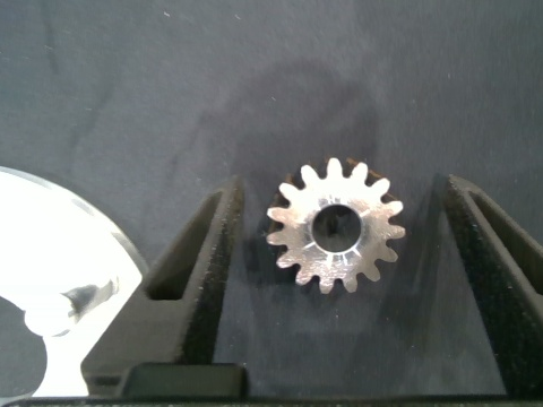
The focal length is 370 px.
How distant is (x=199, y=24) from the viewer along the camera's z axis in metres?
0.125

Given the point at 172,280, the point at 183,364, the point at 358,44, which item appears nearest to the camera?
the point at 183,364

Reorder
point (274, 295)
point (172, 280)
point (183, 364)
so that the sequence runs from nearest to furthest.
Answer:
point (183, 364) → point (172, 280) → point (274, 295)

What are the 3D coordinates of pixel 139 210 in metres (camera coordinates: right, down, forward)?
(-0.048, 0.003, 0.140)

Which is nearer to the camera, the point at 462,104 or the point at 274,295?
the point at 462,104

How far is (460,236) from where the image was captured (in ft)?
0.342

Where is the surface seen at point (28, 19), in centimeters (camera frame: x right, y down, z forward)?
(-8.0, -6.1, 13.0)

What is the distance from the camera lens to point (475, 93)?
0.396ft

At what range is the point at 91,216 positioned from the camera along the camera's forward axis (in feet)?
0.446

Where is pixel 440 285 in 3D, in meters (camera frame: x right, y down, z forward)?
(0.066, 0.032, 0.136)

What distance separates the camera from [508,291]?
0.250 feet

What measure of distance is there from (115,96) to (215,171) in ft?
0.138

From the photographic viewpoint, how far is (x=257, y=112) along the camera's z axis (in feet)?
0.423

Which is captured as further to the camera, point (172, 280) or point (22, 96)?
point (22, 96)

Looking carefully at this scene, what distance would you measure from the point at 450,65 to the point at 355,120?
1.47 inches

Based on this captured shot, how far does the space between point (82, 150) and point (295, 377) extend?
11.9 centimetres

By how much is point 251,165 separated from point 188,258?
47 mm

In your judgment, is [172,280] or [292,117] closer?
[172,280]

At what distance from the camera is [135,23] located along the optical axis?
0.127 meters

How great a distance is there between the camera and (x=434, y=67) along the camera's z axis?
120 mm

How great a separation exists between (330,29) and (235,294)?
0.334ft

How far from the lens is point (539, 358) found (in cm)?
6.6

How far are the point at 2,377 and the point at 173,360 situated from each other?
0.440 feet
